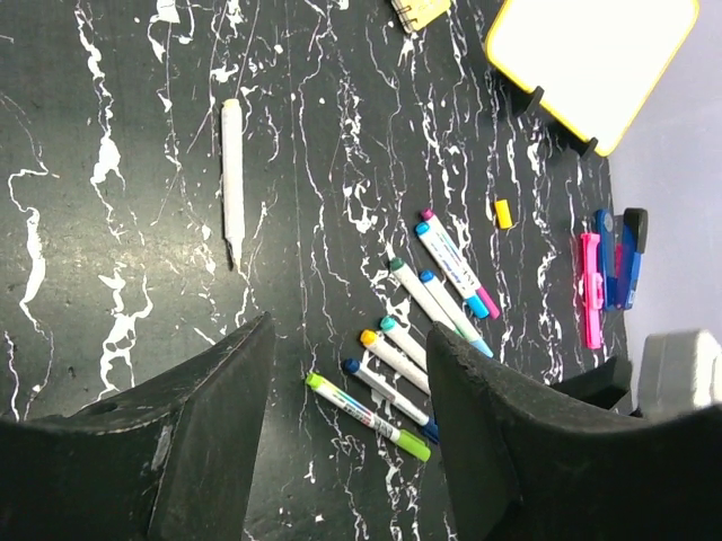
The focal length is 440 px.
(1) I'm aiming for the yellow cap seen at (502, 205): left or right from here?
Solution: right
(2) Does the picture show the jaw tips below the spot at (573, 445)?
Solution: no
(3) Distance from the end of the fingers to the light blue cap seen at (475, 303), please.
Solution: about 31 cm
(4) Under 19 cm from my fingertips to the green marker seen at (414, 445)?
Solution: no
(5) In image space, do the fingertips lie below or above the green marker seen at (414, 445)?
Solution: above
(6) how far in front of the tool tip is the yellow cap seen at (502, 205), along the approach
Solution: about 29 cm
